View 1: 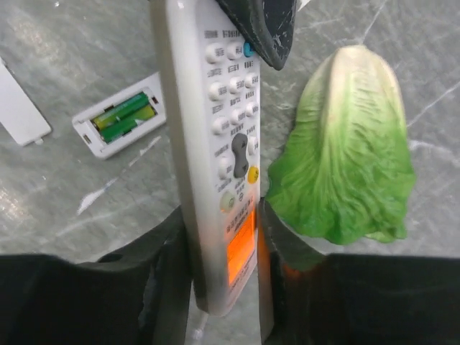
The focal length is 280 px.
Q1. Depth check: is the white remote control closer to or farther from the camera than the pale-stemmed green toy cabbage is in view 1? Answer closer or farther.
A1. closer

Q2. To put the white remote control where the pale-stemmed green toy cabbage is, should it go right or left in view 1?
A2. right

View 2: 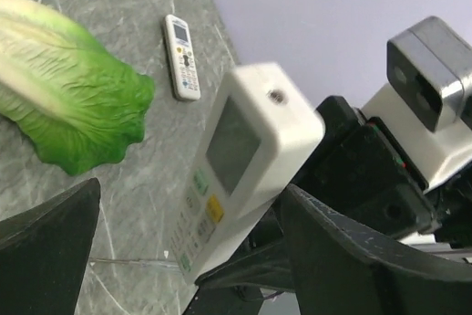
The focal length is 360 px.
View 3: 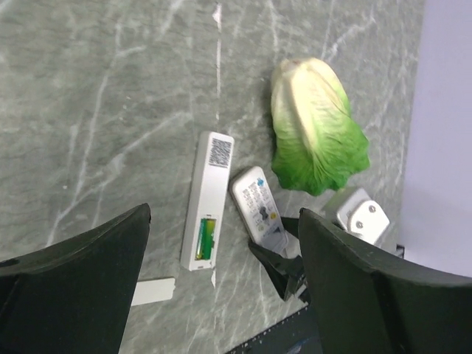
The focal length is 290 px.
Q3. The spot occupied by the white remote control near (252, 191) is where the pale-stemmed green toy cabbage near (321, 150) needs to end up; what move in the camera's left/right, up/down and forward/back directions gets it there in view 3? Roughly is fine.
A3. left: 83mm; down: 48mm; forward: 5mm

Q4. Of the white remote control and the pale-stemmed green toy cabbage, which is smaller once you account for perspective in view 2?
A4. the white remote control

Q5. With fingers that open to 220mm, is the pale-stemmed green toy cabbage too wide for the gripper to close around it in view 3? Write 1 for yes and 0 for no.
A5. 0

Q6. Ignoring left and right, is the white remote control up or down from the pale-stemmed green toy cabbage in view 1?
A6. up

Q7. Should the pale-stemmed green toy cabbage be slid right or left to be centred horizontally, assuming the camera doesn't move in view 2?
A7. right

